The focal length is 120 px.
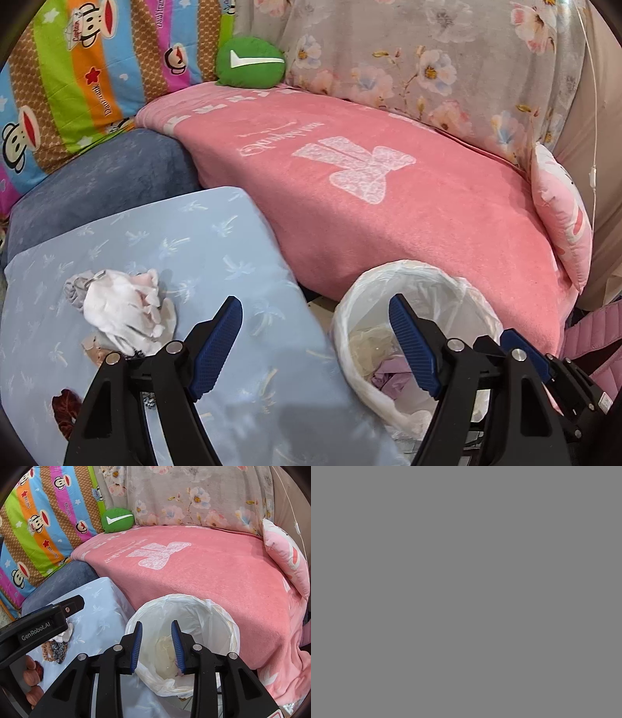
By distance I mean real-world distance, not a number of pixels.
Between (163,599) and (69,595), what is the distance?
448 millimetres

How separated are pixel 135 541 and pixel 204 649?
2.396 ft

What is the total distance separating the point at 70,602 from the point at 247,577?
1.421 ft

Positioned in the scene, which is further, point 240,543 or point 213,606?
point 240,543

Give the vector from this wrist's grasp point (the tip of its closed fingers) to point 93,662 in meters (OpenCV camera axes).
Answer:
(-0.045, 0.010, -0.062)

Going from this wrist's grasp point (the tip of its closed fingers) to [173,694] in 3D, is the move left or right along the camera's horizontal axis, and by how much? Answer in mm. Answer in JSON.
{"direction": "right", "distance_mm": 27}

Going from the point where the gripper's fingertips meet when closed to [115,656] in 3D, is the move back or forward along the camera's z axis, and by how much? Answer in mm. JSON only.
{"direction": "back", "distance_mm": 58}

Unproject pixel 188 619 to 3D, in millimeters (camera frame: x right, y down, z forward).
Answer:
(103, 73, 364)

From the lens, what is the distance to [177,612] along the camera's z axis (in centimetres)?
35.7

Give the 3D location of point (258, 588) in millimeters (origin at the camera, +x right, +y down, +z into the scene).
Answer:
(300, -22, 259)

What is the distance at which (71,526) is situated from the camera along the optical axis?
2.459ft

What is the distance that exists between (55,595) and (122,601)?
519 mm

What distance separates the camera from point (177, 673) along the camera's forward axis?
1.027 feet

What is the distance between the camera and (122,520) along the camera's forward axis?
1.004m

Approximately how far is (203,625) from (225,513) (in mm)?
739

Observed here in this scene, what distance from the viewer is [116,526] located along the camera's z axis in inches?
40.20

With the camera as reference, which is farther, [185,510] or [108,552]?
[185,510]

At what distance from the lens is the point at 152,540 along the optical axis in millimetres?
637

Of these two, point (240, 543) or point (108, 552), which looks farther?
point (108, 552)

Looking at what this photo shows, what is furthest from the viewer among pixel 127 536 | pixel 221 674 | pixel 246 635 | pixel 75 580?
pixel 127 536

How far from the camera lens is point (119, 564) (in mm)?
476

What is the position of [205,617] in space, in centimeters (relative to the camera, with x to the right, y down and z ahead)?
(13.7, 5.8, 31.2)

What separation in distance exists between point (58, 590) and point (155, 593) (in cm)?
66.6

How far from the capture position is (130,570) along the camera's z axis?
0.435 m

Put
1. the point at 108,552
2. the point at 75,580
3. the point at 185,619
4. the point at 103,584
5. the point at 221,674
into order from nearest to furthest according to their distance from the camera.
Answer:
the point at 221,674 < the point at 185,619 < the point at 103,584 < the point at 108,552 < the point at 75,580

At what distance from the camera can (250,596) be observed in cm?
25.2

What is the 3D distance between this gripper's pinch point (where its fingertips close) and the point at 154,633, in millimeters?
261
